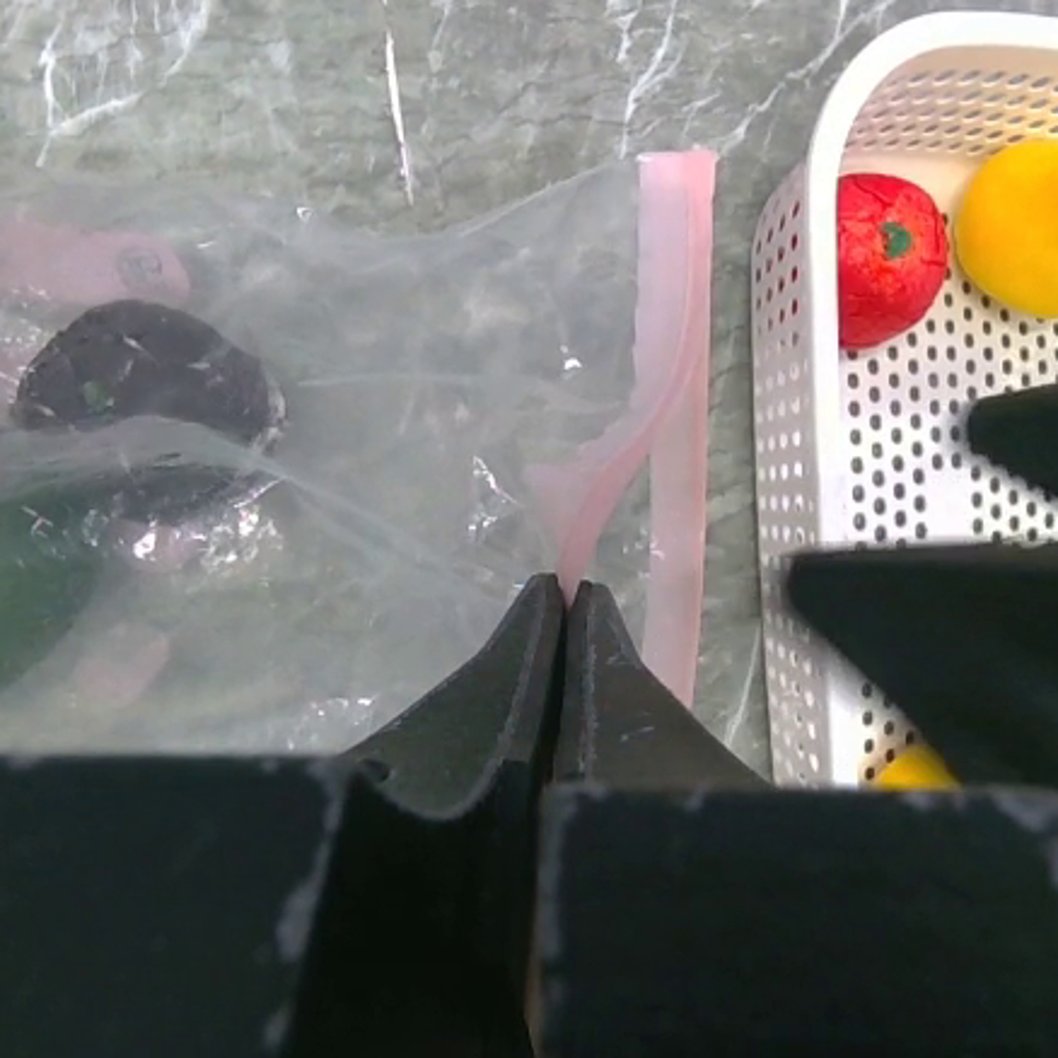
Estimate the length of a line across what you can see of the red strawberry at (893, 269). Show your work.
True span: about 5.7 cm
Edges: (893, 177), (893, 336)
Span in the image = 336 - 177 = 159 px
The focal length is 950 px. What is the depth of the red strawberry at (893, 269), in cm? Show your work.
Depth = focal length * true span / span in the image = 950 * 5.7 / 159 = 34.1 cm
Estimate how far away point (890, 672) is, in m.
0.153
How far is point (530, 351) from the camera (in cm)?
35.3
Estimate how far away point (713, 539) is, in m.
0.381
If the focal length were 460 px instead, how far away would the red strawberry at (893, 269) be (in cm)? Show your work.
Depth = focal length * true span / span in the image = 460 * 5.7 / 159 = 16.5 cm
